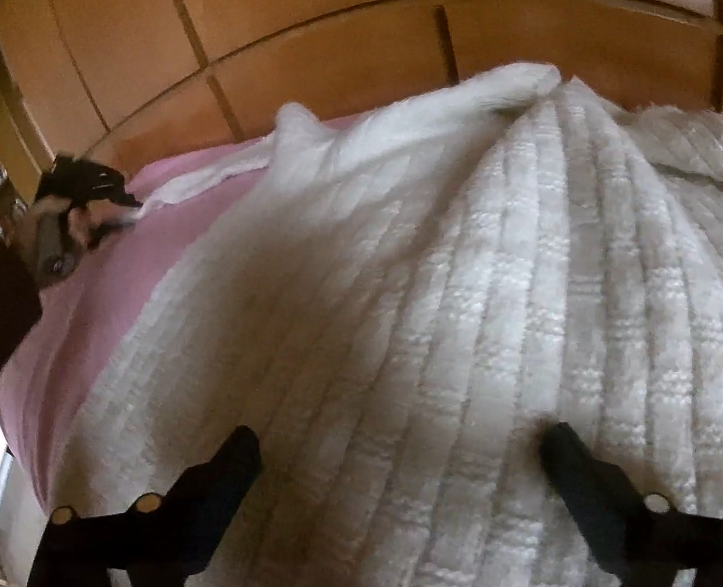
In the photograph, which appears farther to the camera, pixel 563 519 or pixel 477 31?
pixel 477 31

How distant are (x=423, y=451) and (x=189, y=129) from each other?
2.416ft

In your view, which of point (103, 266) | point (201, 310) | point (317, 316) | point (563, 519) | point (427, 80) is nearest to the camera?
point (563, 519)

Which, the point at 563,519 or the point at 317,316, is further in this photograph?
the point at 317,316

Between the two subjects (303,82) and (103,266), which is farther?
(303,82)

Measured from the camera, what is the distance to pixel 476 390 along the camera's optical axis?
0.379 feet

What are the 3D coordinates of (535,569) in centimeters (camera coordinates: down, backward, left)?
(7.8, -7.0, -4.8)

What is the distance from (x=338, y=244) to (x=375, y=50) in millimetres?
385

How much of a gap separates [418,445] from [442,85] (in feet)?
1.606

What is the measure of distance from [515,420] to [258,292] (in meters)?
0.163

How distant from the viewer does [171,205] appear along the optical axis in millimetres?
407

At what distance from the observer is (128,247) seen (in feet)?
1.174

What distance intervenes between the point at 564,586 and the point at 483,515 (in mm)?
36

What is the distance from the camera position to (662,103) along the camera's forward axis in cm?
31.6

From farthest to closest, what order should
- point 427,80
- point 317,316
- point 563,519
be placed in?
point 427,80 > point 317,316 > point 563,519

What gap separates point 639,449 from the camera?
8.0cm

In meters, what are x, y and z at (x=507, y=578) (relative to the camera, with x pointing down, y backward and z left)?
(0.080, -0.071, -0.040)

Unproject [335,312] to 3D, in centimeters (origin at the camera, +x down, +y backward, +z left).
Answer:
(0.9, -17.7, 1.3)

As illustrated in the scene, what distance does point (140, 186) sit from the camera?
58.9 cm

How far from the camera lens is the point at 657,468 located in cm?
7.3

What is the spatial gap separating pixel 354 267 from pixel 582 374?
5.04 inches

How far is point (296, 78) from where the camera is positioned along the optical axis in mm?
491

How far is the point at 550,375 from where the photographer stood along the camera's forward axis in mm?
111
